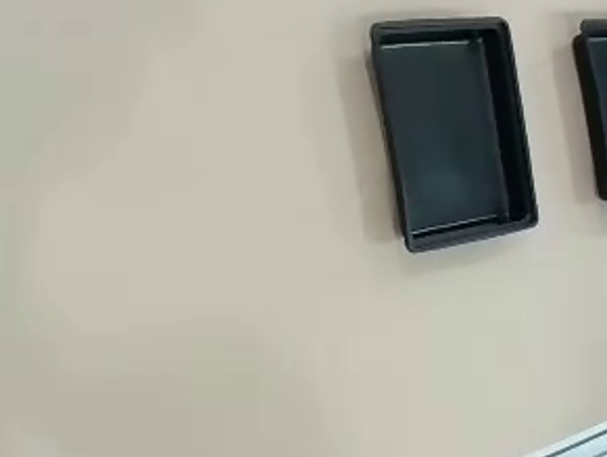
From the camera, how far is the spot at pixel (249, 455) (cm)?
58 cm.
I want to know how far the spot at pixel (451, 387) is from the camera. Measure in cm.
65 cm.
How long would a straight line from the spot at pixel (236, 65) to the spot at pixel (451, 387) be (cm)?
33 cm.
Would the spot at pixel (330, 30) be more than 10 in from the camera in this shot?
Yes.
